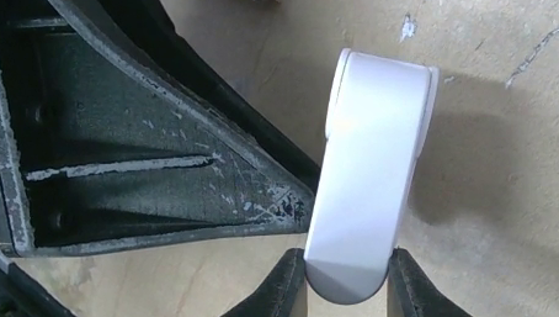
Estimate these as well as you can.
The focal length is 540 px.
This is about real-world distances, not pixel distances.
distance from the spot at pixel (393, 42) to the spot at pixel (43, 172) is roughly 116 mm
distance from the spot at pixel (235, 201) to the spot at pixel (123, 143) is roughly 35 mm
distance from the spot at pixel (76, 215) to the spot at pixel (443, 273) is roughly 121 mm
